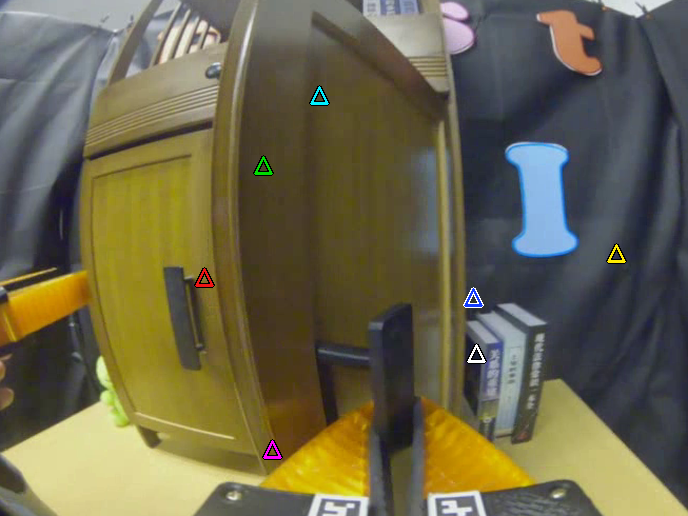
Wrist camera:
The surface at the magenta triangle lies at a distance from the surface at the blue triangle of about 74.9 cm.
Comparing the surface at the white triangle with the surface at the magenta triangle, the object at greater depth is the surface at the white triangle.
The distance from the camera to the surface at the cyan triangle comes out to 14.6 cm.
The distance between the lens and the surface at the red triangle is 39.8 cm.
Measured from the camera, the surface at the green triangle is 11.5 cm away.
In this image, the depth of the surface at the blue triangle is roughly 77.3 cm.
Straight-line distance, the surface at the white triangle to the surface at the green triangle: 55.1 cm.
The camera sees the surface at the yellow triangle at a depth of 64.6 cm.
